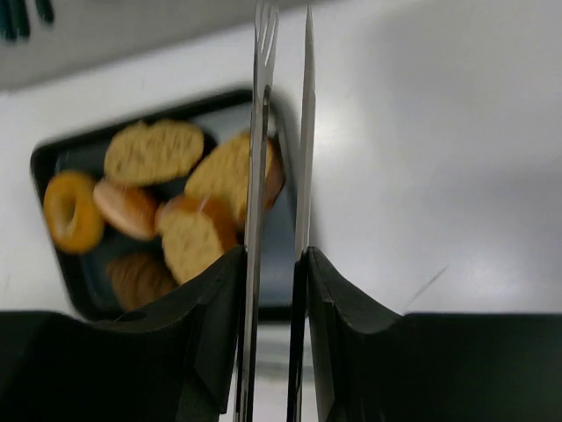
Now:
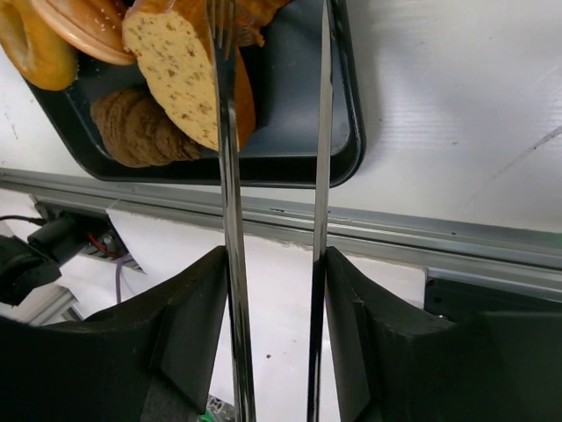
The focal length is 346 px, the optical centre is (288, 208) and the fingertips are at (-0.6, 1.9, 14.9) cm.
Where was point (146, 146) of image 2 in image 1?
[152, 294]
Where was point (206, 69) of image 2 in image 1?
[215, 245]
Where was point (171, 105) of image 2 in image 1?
[179, 266]
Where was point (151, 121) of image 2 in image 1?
[158, 278]
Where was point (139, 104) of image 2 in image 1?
[152, 264]
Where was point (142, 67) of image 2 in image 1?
[165, 241]
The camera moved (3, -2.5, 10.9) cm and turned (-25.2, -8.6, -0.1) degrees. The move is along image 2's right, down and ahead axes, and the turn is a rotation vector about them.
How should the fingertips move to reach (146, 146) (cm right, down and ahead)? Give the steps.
Match in image 1: (152, 294)
Lens distortion: small
Without the rotation = (152, 294) rotated by (25.2, 8.6, 0.1) degrees = (211, 138)
Shift in x = 211 - 146 = 65 px
Pixels from centre = 211 - 288 = -77 px
Depth = (focal length × move right - pixels from centre × move ahead) / shift = (346 × 3 - (-77) × 10.9) / 65 = (1038 - (-839.3)) / 65 = 1877.3 / 65 = 28.9 cm
Right of the camera = (x - centre x) × depth / focal length = (146 - 288) × 28.9 / 346 = -11.9 cm
Down from the camera = (y - centre y) × depth / focal length = (146 - 208) × 28.9 / 346 = -5.2 cm
Offset = (right, down, depth) - fingertips = (-11.9, -5.2, 28.9) - (-0.6, 1.9, 14.9) = (-11.3, -7.1, 14.0) cm
Would the fingertips close on that exact spot? no
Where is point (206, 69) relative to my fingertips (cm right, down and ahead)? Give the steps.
Match in image 1: (215, 245)
Lens distortion: small
Without the rotation = (215, 245) rotated by (25.2, 8.6, 0.1) degrees = (267, 89)
Shift in x = 267 - 206 = 61 px
Pixels from centre = 267 - 288 = -21 px
Depth = (focal length × move right - pixels from centre × move ahead) / shift = (346 × 3 - (-21) × 10.9) / 61 = (1038 - (-228.9)) / 61 = 1266.9 / 61 = 20.8 cm
Right of the camera = (x - centre x) × depth / focal length = (206 - 288) × 20.8 / 346 = -4.9 cm
Down from the camera = (y - centre y) × depth / focal length = (69 - 208) × 20.8 / 346 = -8.4 cm
Offset = (right, down, depth) - fingertips = (-4.9, -8.4, 20.8) - (-0.6, 1.9, 14.9) = (-4.3, -10.3, 5.9) cm
Would the fingertips close on that exact spot? no
